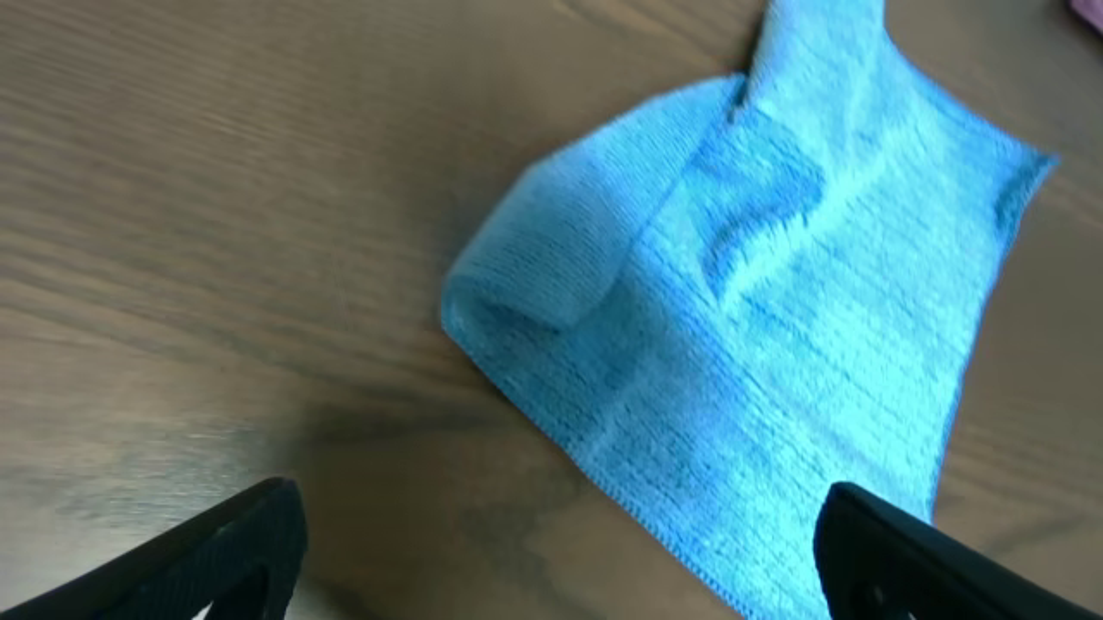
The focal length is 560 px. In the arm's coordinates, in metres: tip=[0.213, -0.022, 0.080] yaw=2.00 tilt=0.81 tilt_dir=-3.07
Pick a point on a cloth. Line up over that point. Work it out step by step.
Cloth: at (721, 278)
Going straight down, the gripper lands at: (450, 494)
Offset right in the image ≈ 0.102 m
Offset up in the image ≈ 0.083 m
Image right, in the arm's axes = (cos(yaw), sin(yaw)) = (cos(2.00), sin(2.00)) = (-0.416, 0.909)
Image up, in the arm's axes = (-sin(yaw), cos(yaw)) = (-0.909, -0.416)
Move = offset right × image right + offset up × image up = 0.102 × (-0.416, 0.909) + 0.083 × (-0.909, -0.416) = (-0.118, 0.058) m
New position = tip + move = (0.213, -0.022) + (-0.118, 0.058) = (0.095, 0.036) m
Length of the move = √((-0.118)² + 0.058²) = 0.131 m
Already lined up (within 0.02 m)? 0.131 ≥ 0.02, so no
